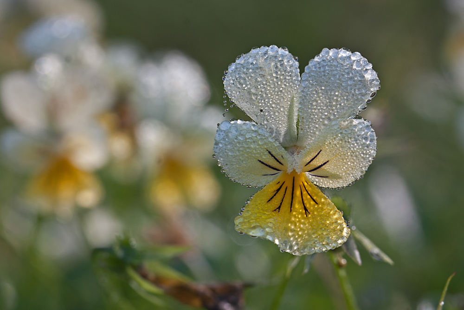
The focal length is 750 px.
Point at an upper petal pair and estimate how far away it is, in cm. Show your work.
Position in the image: (305, 98)
Edges: (227, 91), (378, 87)
Size in pixels = √((378 − 227)² + (91 − 87)²) = 151 px
Physical size ≈ 1.4 cm
Depth = focal length × physical size ÷ size in pixels = 750 × 1.4 ÷ 151 = 7.0 cm
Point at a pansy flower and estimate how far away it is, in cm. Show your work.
Position in the image: (297, 142)
Edges: (290, 252), (323, 49)
Size in pixels = √((323 − 290)² + (252 − 49)²) = 206 px
Physical size ≈ 1.9 cm
Depth = focal length × physical size ÷ size in pixels = 750 × 1.9 ÷ 206 = 6.9 cm
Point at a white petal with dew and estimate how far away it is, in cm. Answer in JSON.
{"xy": [267, 89], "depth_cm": 7.1}
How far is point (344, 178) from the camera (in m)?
0.070
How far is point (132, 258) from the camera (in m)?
0.080
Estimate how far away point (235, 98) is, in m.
0.071
